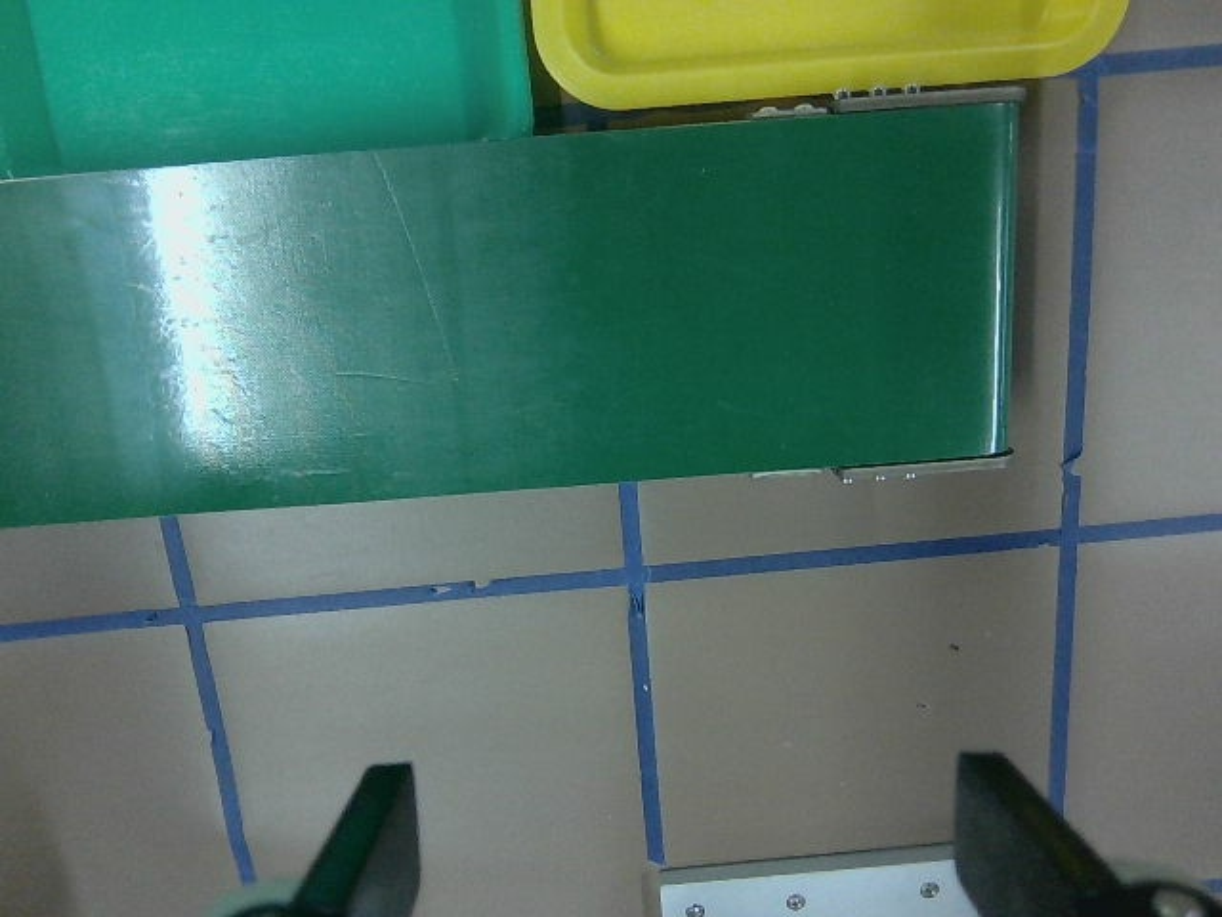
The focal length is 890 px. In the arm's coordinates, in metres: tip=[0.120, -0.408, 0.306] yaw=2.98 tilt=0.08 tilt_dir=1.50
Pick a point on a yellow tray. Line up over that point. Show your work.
Yellow tray: at (617, 52)
Going straight down, the gripper lands at: (637, 482)
Error right in the image ≈ -0.005 m
Error up in the image ≈ 0.196 m
Image right, in the arm's axes = (cos(yaw), sin(yaw)) = (cos(2.98), sin(2.98)) = (-0.987, 0.161)
Image up, in the arm's axes = (-sin(yaw), cos(yaw)) = (-0.161, -0.987)
Move = error right * image right + error up * image up = -0.005 * (-0.987, 0.161) + 0.196 * (-0.161, -0.987) = (-0.027, -0.194) m
Goal = tip + move = (0.120, -0.408) + (-0.027, -0.194) = (0.093, -0.602) m
Length of the move = sqrt((-0.027)^2 + (-0.194)^2) = 0.196 m
Lined up before the move (within 0.02 m)? 0.196 >= 0.02, so no
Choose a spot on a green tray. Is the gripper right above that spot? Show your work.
Green tray: at (117, 85)
Going straight down, the gripper lands at: (637, 482)
Error right in the image ≈ -0.241 m
Error up in the image ≈ 0.188 m
Image right, in the arm's axes = (cos(yaw), sin(yaw)) = (cos(2.98), sin(2.98)) = (-0.987, 0.161)
Image up, in the arm's axes = (-sin(yaw), cos(yaw)) = (-0.161, -0.987)
Move = error right * image right + error up * image up = -0.241 * (-0.987, 0.161) + 0.188 * (-0.161, -0.987) = (0.208, -0.224) m
Goal = tip + move = (0.120, -0.408) + (0.208, -0.224) = (0.328, -0.632) m
Length of the move = sqrt(0.208^2 + (-0.224)^2) = 0.306 m
Lined up (within 0.02 m)? 0.306 >= 0.02, so no
